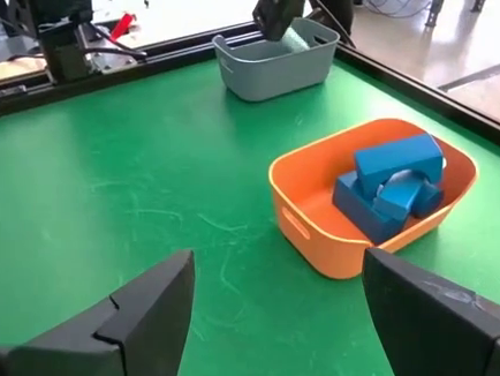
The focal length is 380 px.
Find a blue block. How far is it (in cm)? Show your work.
Pixel: (411, 153)
Edge pixels: (357, 172), (443, 156)
Apparent span = √((443 - 357)² + (172 - 156)²) = 87 px
Real span ≈ 6.1 cm
Depth = focal length × real span / apparent span = 380 × 6.1 / 87 = 26.6 cm
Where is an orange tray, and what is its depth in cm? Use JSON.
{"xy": [322, 234], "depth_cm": 24.4}
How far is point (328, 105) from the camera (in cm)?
47.0
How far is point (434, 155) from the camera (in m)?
0.271
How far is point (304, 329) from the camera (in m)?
0.258
